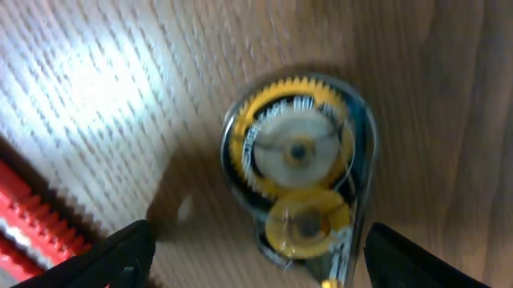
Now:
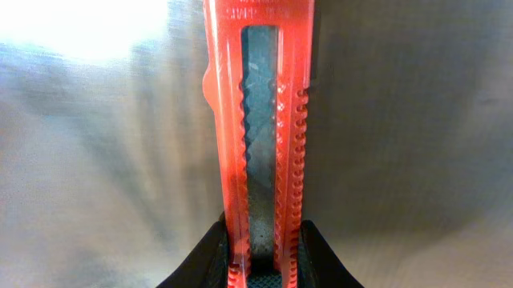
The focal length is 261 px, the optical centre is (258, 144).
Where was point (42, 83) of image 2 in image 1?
out of view
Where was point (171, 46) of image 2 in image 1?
out of view
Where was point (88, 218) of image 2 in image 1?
out of view
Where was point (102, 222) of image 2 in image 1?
out of view
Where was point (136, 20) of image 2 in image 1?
out of view
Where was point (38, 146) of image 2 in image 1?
out of view
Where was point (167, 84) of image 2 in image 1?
out of view
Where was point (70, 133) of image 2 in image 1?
out of view
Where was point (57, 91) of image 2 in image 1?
out of view
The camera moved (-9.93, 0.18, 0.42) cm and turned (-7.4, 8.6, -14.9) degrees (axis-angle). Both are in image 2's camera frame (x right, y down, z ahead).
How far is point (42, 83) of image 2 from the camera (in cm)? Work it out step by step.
Match in image 1: out of view, so can't triangulate
Depth ≈ 6.9 cm
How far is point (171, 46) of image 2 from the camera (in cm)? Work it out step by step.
Match in image 1: out of view, so can't triangulate
Depth ≈ 6.7 cm
